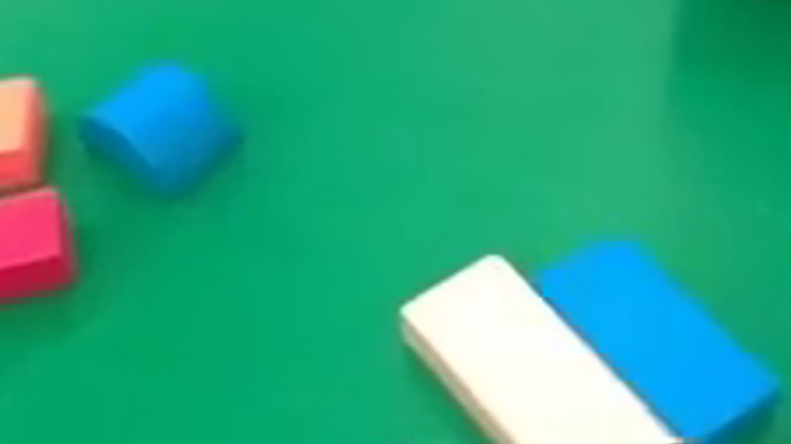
If the blue block at (659, 337) is tapped gently on its left side as the camera sees it, so it shifts a bit, are the cream bar and the blue block at (659, 337) further apart or closer together afterwards? further apart
Which edge of the image, right or left, should be trimmed inward to remove the blue block at (659, 337) while keeping the cream bar? right
